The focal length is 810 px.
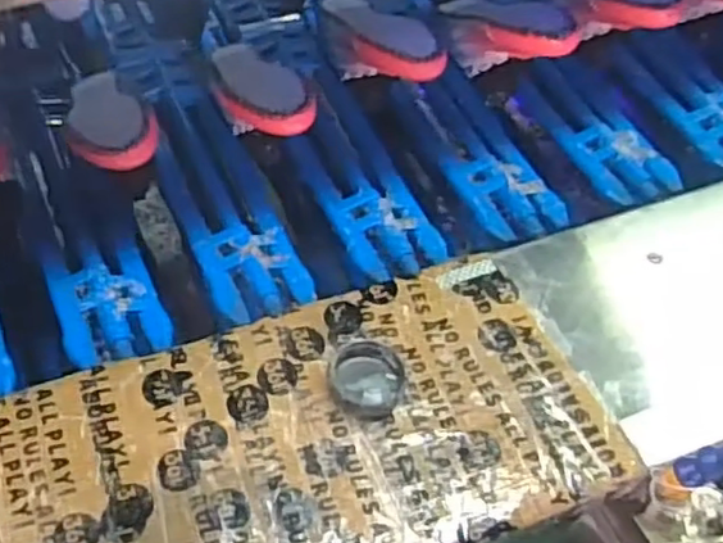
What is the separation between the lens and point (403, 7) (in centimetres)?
98.8

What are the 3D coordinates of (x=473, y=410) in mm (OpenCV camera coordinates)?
(90, 113, 657)

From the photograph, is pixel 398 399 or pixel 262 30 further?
pixel 262 30

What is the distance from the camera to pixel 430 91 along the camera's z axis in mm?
935

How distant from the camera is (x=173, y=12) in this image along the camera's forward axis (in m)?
0.935

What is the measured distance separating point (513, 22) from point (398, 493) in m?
0.511

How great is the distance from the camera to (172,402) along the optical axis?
0.629 m

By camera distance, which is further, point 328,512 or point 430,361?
point 430,361

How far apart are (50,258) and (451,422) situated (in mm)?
406

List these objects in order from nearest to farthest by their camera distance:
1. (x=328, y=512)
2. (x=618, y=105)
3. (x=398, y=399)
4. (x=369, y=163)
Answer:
(x=328, y=512) < (x=398, y=399) < (x=369, y=163) < (x=618, y=105)

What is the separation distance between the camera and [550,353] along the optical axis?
70.0 centimetres

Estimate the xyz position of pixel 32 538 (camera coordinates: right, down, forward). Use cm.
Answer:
(-23.7, 19.2, 55.1)

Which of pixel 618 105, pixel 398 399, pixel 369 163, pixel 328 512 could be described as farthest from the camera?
pixel 618 105

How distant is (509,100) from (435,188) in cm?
15.6

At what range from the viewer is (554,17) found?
0.848 m

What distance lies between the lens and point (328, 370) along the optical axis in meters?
0.645

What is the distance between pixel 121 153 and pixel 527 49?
1.368ft

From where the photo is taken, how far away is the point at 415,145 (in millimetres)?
896

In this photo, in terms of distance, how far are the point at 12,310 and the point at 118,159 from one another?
0.914ft

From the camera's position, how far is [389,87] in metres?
0.918

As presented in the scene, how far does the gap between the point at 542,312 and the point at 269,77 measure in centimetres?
32.9

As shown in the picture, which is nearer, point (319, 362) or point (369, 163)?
point (319, 362)

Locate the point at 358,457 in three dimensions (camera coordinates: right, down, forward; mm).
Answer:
(-3, 144, 618)
